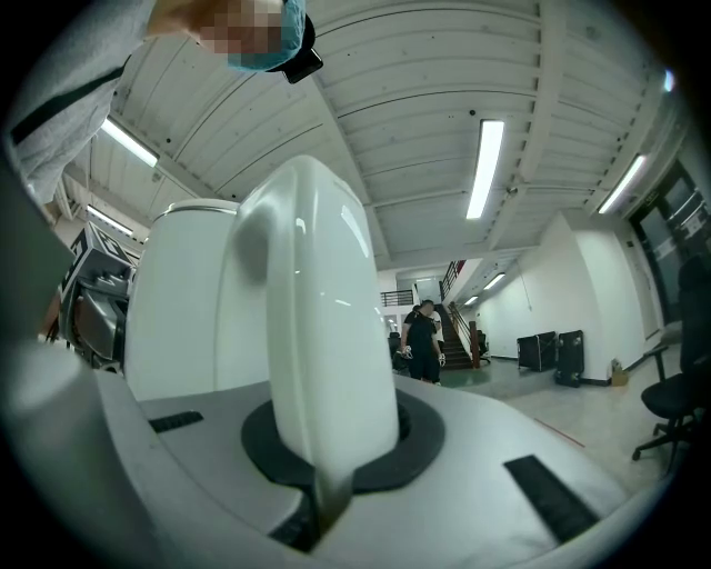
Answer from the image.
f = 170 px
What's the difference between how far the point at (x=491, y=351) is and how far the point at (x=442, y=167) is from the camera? 2.69 metres
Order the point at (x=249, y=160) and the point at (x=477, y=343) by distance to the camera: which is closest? The point at (x=249, y=160)
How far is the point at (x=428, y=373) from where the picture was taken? 2.05 metres
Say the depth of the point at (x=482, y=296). 4.37 metres
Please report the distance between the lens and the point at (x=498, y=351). 3.77 metres
